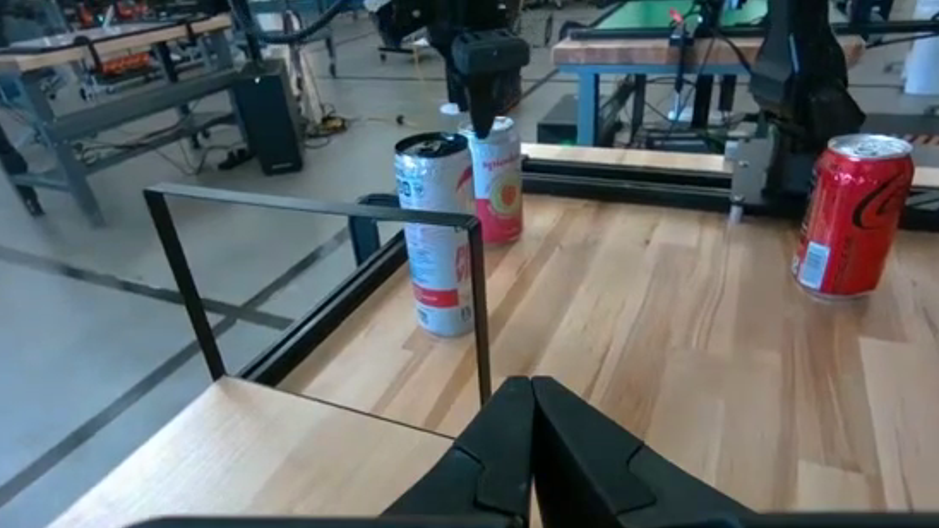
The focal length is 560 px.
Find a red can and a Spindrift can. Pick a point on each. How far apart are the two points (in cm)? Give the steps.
Red can: pixel (864, 163), depth: about 40.2 cm
Spindrift can: pixel (434, 174), depth: about 38.9 cm
Offset in the image plane: about 31.3 cm
Depth offset = 40.2 - 38.9 = 1.3 cm
Straight-line distance = sqrt(offset in the image plane^2 + depth offset^2) = sqrt(31.3^2 + 1.3^2) = 31.3 cm
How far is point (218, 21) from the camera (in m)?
3.45
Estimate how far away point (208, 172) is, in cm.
359.3
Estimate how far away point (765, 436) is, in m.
0.35
